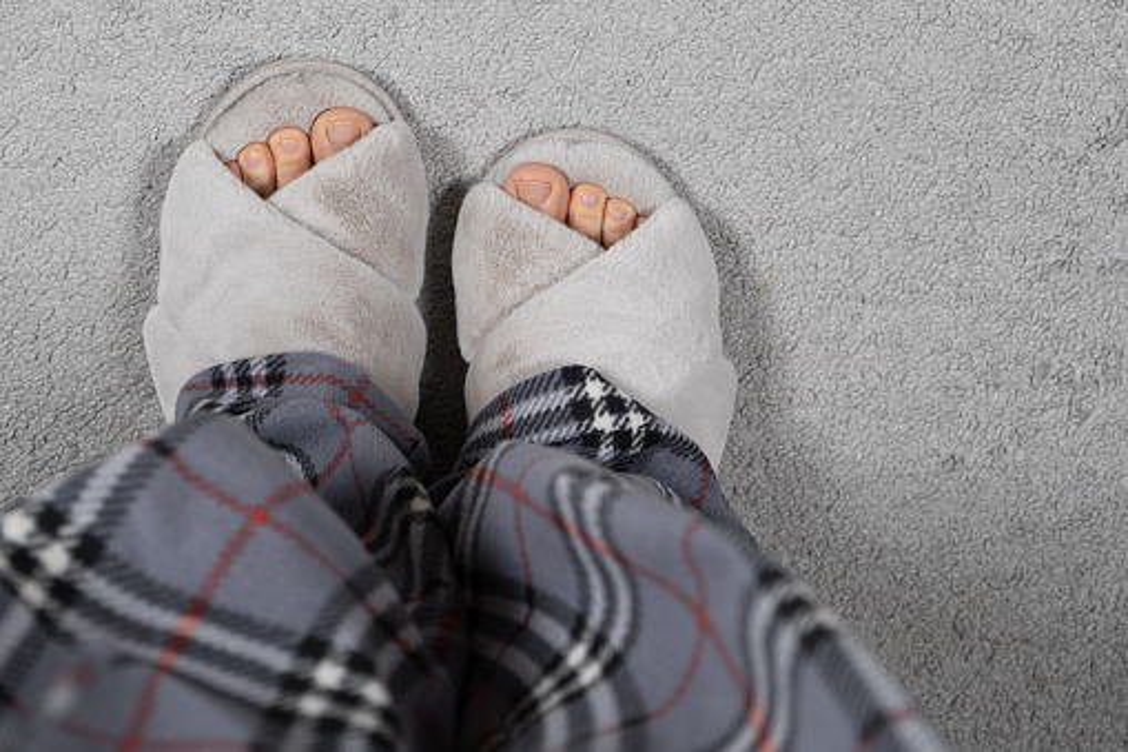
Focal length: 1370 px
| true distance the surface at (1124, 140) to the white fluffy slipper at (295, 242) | 14.7 inches |
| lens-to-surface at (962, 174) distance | 24.4 inches |
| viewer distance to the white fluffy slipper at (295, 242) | 22.6 inches |
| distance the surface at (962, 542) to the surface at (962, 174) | 6.6 inches |
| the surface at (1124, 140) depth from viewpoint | 24.4 inches |
